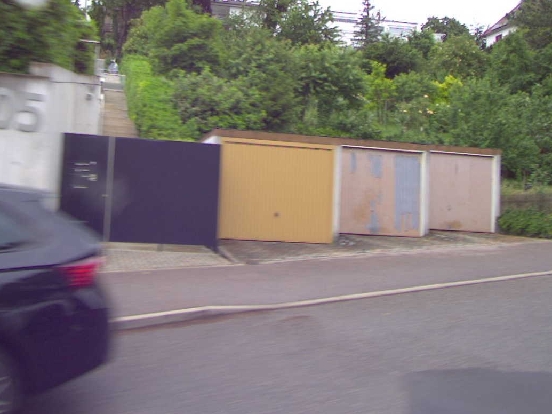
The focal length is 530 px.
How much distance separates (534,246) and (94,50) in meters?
11.2

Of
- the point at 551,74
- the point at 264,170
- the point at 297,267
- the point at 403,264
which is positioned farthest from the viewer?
the point at 551,74

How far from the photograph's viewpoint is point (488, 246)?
11.9 m

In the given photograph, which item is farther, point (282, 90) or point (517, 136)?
point (517, 136)

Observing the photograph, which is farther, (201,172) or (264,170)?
(264,170)

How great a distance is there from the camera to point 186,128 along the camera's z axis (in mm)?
16552

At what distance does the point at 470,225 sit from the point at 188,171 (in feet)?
31.3

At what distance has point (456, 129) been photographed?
898 inches

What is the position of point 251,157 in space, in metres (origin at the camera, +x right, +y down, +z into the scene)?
(-0.57, -1.06, 11.79)

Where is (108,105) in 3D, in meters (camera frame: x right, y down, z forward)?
(-8.71, -5.05, 26.18)

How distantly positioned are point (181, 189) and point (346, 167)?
17.0ft

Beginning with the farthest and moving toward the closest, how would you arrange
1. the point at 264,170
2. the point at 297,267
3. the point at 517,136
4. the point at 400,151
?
the point at 517,136 → the point at 400,151 → the point at 264,170 → the point at 297,267

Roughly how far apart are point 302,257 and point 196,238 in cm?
221

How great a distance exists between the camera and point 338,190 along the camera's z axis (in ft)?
45.4

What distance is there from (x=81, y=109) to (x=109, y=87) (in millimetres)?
17159

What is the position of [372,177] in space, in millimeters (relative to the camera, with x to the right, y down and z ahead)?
(2406, -742, 14110)

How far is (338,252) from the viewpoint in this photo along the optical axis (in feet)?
33.9

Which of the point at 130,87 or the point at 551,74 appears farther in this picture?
the point at 551,74

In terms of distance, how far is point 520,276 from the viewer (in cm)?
891

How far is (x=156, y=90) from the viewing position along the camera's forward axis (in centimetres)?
1887

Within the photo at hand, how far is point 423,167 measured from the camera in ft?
47.7

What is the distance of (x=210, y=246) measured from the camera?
1101cm

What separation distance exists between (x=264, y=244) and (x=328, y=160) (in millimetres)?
2660
